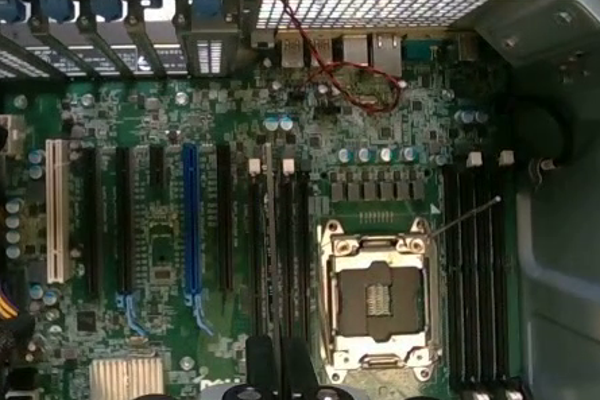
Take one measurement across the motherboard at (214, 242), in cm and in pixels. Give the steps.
True size ~ 31.5 cm
Endpoints: (6, 251), (512, 231)
Size in pixels = sqrt((512 - 6)**2 + (251 - 231)**2) = 506 px
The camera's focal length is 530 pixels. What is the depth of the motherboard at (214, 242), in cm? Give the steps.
Distance = focal length * true size / size in pixels = 530 * 31.5 / 506 = 33.0 cm
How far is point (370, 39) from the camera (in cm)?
31.3
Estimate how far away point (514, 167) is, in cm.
33.6
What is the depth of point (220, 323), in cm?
32.9
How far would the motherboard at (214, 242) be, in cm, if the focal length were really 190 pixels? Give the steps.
Distance = focal length * true size / size in pixels = 190 * 31.5 / 506 = 11.8 cm
